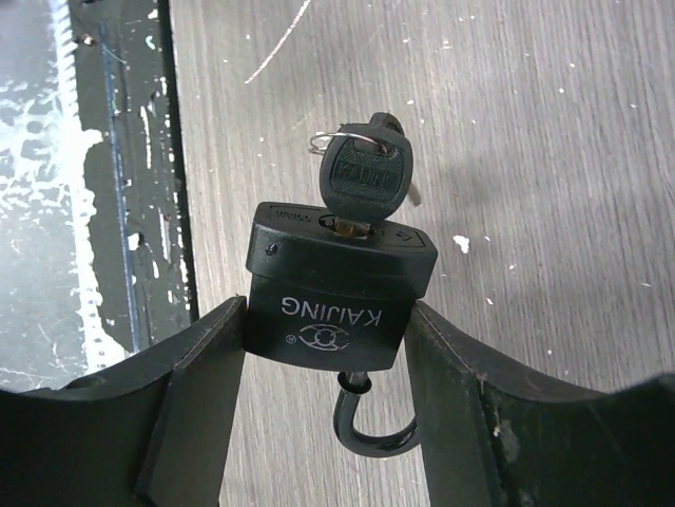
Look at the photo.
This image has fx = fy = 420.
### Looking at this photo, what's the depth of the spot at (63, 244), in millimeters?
The spot at (63, 244) sits about 371 mm away.

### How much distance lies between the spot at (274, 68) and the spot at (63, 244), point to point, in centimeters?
It comes to 25.5 cm.

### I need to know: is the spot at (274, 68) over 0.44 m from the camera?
no

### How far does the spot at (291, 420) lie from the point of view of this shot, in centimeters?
Its depth is about 27.0 cm.

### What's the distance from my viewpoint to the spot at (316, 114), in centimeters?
Roughly 25.6 cm from the viewpoint.

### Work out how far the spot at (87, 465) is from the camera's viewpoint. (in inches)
That's 2.2 in.

